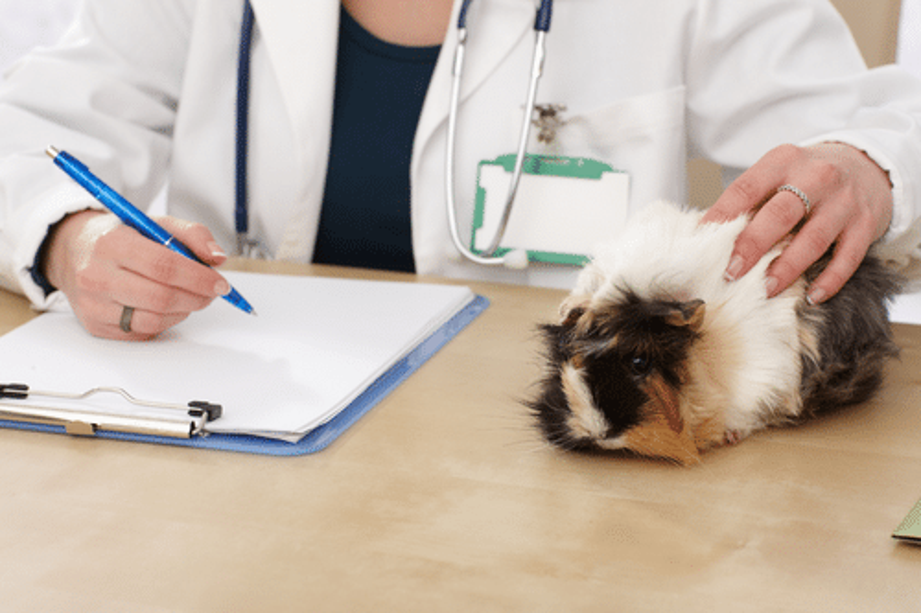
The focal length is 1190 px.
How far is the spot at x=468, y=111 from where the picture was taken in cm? 80.3
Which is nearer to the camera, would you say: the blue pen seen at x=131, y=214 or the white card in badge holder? blue pen
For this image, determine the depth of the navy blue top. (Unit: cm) 84.0
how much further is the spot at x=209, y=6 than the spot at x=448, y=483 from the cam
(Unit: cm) 34.2
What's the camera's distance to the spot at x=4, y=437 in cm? 51.1
